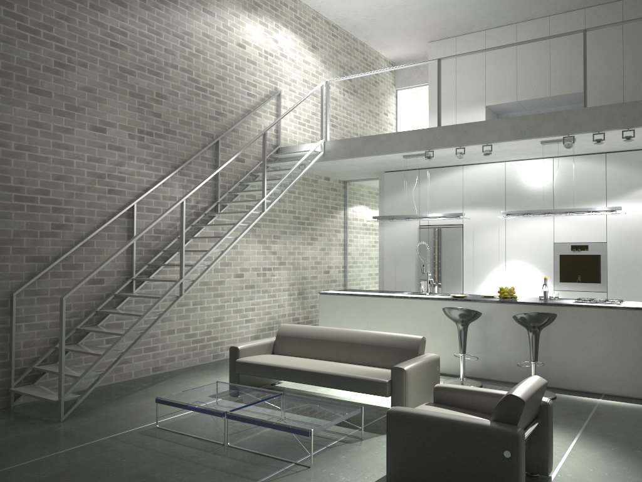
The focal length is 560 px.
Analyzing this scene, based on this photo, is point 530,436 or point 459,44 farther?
point 459,44

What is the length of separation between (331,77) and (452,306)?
5509 millimetres

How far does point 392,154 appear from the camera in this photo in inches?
318

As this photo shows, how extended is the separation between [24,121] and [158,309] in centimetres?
270

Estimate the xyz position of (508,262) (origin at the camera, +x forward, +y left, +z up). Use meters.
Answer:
(8.57, -2.88, -0.32)

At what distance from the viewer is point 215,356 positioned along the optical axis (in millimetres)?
7958

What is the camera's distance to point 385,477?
3.81 m

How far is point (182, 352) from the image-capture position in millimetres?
7435

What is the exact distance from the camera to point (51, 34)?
19.5ft

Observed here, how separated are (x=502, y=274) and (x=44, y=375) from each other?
6417mm

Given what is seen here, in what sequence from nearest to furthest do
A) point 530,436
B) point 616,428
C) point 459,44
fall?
point 530,436
point 616,428
point 459,44

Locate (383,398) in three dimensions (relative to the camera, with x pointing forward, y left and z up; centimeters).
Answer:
(593, -67, -168)

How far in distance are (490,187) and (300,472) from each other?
6126mm

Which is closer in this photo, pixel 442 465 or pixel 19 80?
pixel 442 465

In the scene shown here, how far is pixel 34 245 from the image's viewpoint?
18.9 ft

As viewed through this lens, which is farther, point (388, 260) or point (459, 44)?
point (459, 44)

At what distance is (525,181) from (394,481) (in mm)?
6114

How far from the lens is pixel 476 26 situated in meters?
10.8

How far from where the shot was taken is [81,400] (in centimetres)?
518

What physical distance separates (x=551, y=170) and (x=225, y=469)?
652 centimetres

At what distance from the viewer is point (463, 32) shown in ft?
36.7

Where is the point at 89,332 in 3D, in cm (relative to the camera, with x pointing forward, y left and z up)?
(621, 259, -102)

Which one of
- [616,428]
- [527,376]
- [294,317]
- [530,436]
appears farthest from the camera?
[294,317]
